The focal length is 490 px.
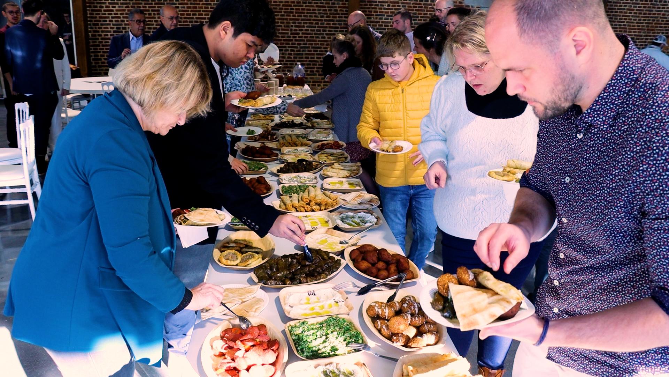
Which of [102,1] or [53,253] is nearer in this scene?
[53,253]

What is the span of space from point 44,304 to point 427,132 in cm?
169

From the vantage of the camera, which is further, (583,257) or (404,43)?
(404,43)

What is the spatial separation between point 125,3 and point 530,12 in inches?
411

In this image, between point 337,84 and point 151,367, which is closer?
point 151,367

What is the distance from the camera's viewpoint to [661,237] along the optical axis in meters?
0.87

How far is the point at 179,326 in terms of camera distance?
2486 mm

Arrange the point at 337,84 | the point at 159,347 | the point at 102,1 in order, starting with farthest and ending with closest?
the point at 102,1 > the point at 337,84 > the point at 159,347

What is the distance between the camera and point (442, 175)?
216 centimetres

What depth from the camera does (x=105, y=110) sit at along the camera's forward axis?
4.52 feet

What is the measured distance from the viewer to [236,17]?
2.03 metres

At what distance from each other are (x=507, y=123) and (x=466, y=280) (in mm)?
1008

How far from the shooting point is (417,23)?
1061 cm

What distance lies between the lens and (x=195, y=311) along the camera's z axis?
99.3 inches

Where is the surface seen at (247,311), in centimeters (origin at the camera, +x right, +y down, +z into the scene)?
(-29, 41, 166)

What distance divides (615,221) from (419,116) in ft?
6.81

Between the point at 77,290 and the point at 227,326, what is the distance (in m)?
0.45

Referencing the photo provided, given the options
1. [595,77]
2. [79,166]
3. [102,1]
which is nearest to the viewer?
[595,77]

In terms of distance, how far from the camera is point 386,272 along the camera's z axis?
1907 mm

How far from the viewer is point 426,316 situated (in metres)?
1.60

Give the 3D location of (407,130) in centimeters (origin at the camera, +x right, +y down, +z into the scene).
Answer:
(46, -36, 308)

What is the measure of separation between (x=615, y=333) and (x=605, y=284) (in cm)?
23

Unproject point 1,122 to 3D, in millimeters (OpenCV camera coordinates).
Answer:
(-5825, -1155, 8586)
